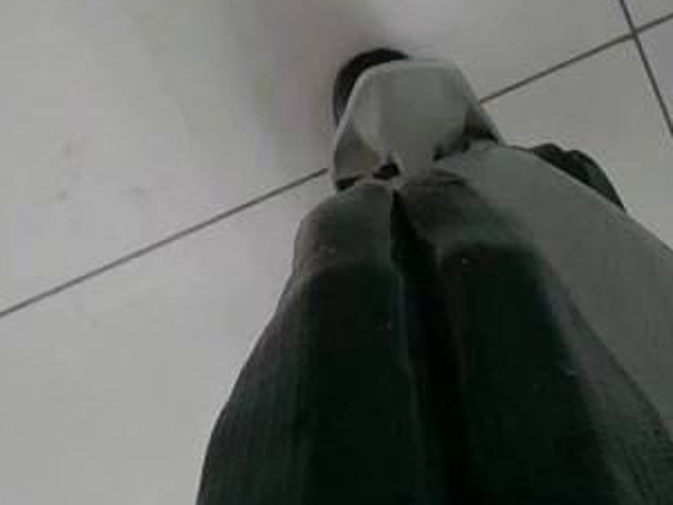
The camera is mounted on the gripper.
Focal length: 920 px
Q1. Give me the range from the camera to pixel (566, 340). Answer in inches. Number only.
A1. 2.6

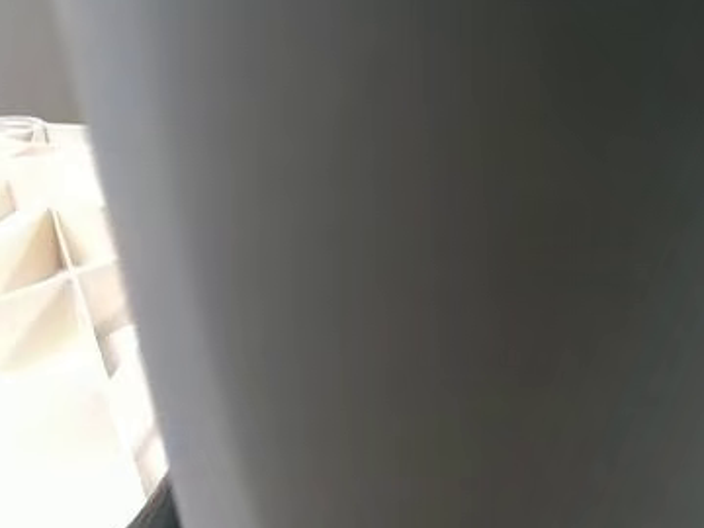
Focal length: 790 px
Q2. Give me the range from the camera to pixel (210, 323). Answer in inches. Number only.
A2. 2.1

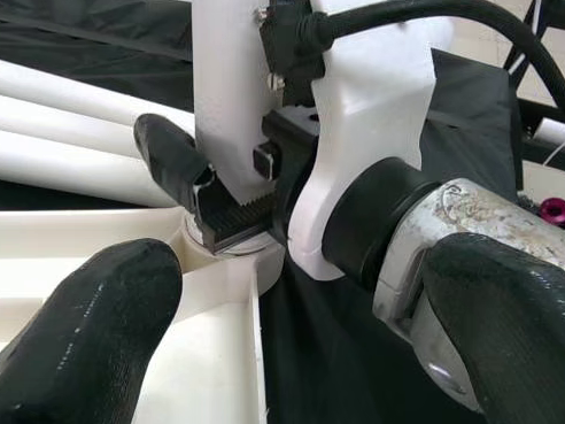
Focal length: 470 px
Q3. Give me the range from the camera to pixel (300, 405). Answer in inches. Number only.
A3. 8.0

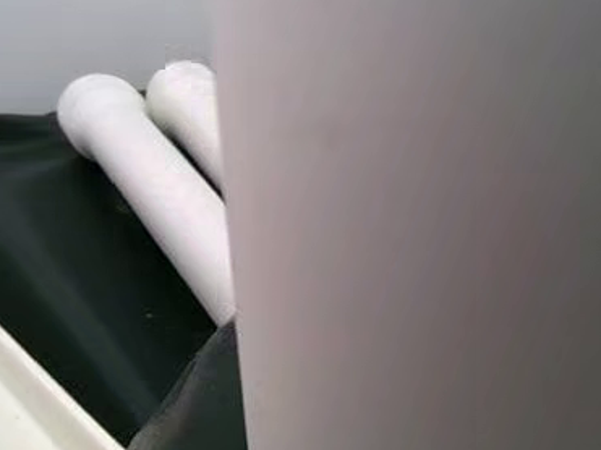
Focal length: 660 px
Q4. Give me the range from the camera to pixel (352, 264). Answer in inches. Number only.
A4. 2.0

